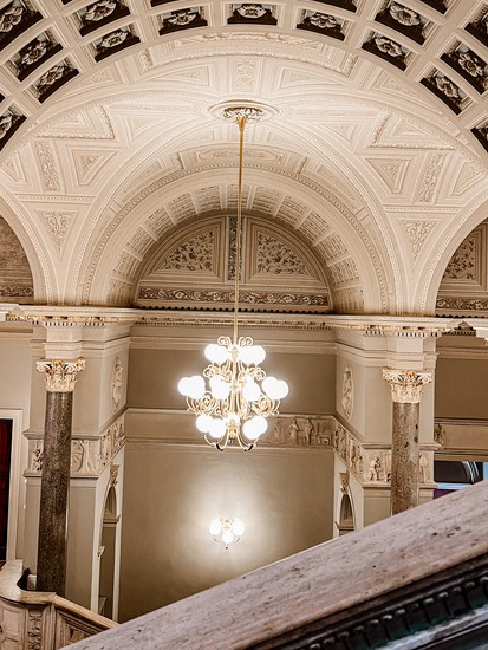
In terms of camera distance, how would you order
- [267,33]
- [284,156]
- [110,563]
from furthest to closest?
[110,563], [284,156], [267,33]

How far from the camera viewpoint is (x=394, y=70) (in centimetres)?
645

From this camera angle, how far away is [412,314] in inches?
476

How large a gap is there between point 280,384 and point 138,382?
7.51 metres

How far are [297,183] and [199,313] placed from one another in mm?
4165

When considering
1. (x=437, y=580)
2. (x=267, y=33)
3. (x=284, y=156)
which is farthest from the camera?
(x=284, y=156)

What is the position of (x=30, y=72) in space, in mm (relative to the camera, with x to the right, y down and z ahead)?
(-1796, -2116, 6023)

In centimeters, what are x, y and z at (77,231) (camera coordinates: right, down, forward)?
(-268, -151, 1172)

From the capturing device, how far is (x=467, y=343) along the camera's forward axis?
607 inches

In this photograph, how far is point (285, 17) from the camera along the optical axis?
620cm

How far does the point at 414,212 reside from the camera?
38.1 feet

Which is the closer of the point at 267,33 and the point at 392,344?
the point at 267,33

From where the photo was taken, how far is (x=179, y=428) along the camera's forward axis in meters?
16.6

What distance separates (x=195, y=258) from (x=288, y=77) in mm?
7787

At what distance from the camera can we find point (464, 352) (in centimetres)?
1545

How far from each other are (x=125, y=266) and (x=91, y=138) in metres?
3.70

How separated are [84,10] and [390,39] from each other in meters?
2.53

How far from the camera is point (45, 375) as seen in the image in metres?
12.1

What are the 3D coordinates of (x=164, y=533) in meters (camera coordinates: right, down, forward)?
(-1.75, 4.58, 16.65)

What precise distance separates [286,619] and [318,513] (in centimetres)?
1614

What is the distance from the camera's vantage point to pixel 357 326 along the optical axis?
42.6ft

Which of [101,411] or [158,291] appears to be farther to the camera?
[158,291]

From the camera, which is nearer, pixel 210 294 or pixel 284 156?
pixel 284 156
